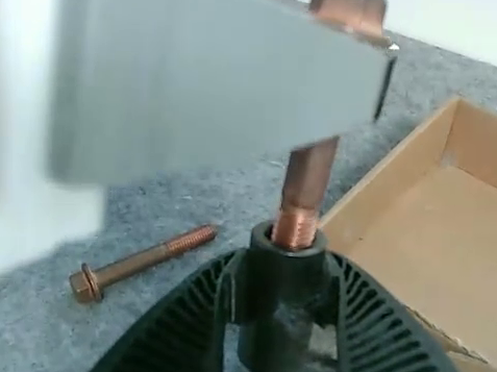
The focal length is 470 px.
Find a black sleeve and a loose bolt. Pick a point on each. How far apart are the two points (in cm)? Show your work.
Black sleeve: pixel (281, 287), depth ~ 10.9 cm
Loose bolt: pixel (141, 263), depth ~ 24.1 cm
Gap in the image plane ~ 8.2 cm
Depth gap = 24.1 - 10.9 = 13.2 cm
Distance = sqrt(gap in the image plane**2 + depth gap**2) = sqrt(8.2**2 + 13.2**2) = 15.5 cm
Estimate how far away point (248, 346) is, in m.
0.120
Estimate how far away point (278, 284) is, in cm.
10.9
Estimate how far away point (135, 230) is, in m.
0.268
